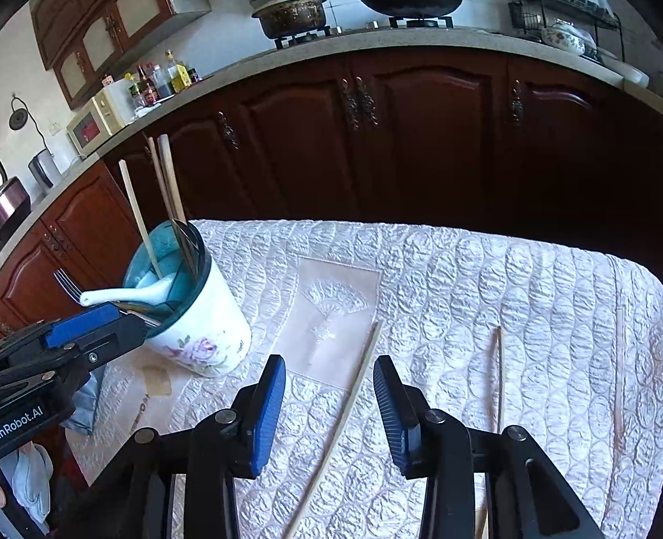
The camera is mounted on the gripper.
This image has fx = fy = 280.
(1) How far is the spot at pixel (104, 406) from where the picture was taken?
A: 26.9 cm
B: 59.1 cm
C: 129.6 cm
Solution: A
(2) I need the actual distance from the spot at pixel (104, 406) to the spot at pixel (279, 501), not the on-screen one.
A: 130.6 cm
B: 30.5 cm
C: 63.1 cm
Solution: B
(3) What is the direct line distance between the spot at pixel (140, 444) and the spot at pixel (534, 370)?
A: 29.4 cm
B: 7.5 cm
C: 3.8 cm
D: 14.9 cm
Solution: A
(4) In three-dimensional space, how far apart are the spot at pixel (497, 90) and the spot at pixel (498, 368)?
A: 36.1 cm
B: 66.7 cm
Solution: B
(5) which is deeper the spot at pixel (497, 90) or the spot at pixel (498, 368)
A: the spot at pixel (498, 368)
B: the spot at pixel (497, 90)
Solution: B
